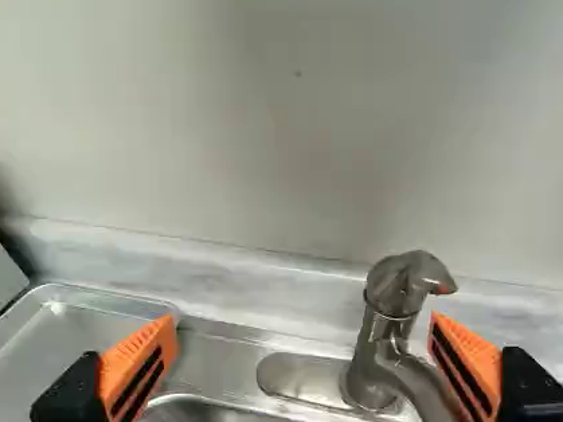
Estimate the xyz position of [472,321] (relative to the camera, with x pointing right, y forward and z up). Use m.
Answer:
(0.219, 0.344, -0.127)

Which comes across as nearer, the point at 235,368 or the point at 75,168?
the point at 235,368

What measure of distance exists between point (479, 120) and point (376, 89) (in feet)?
0.284

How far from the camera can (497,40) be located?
0.762 feet

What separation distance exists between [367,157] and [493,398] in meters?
0.230

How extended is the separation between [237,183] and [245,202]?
0.079 ft

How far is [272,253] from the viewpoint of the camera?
399mm

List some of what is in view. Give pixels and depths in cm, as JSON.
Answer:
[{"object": "faucet", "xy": [384, 331], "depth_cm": 24.9}]

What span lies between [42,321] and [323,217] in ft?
1.351

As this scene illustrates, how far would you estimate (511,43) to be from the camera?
0.230m

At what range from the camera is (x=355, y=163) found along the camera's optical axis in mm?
310

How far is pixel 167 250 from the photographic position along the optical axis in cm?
42.4

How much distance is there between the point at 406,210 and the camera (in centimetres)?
32.2

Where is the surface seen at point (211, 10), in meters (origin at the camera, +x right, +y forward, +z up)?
(-0.054, 0.273, 0.155)

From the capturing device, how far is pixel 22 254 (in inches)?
19.27

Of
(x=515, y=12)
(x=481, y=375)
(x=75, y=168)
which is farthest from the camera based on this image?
(x=75, y=168)

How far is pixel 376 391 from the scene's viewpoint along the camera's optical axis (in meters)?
0.296

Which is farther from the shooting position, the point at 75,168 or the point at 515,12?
the point at 75,168
